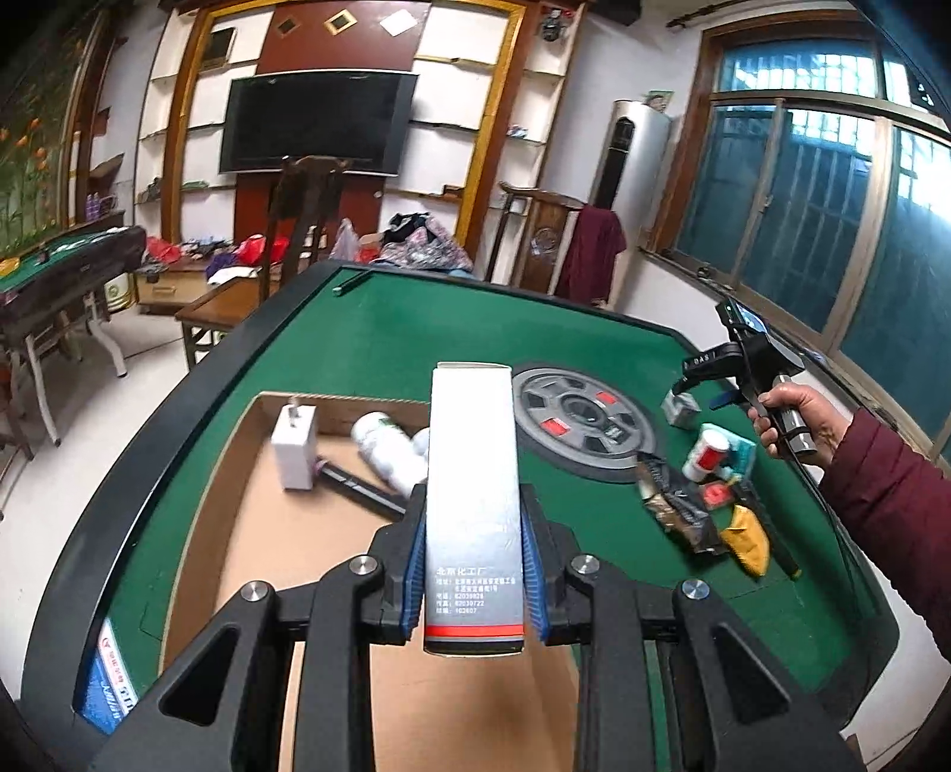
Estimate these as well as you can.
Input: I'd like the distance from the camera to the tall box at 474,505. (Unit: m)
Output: 0.102m
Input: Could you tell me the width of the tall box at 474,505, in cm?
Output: 2.7cm
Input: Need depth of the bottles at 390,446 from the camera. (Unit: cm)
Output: 26.7cm
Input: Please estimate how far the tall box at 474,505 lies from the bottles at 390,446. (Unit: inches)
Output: 6.9in
